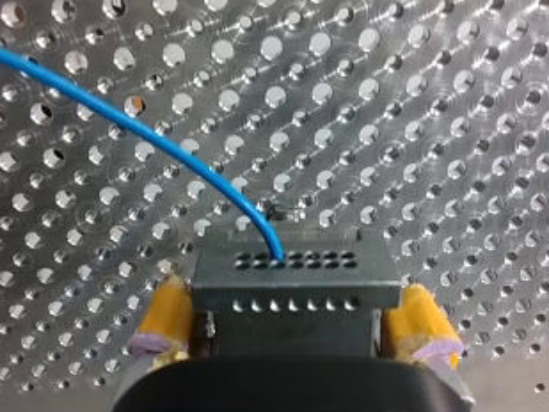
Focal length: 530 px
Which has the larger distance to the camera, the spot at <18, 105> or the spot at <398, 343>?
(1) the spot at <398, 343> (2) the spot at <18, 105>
2

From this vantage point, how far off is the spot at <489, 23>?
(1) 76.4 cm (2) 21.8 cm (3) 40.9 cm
2

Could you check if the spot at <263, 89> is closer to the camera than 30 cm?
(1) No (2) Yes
2

